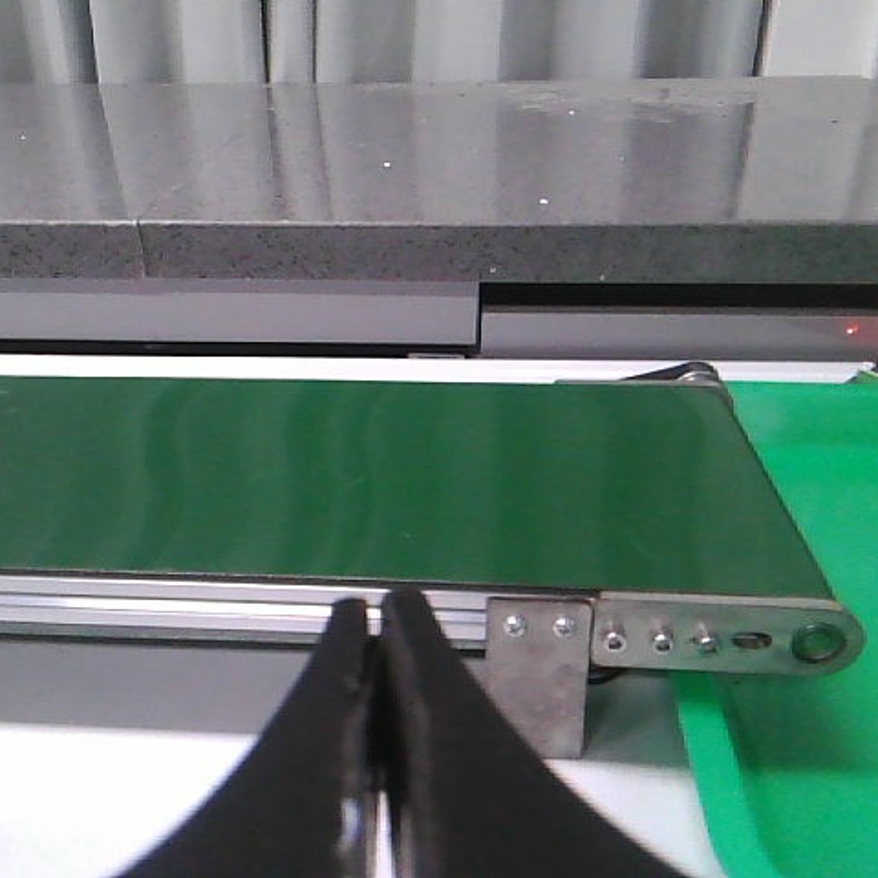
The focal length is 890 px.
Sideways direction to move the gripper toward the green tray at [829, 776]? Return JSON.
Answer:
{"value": "right"}
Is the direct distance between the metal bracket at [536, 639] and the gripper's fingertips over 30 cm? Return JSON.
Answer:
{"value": false}
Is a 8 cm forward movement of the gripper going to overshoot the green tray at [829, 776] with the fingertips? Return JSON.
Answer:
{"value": false}
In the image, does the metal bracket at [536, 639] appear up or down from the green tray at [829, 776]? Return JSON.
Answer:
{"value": "up"}
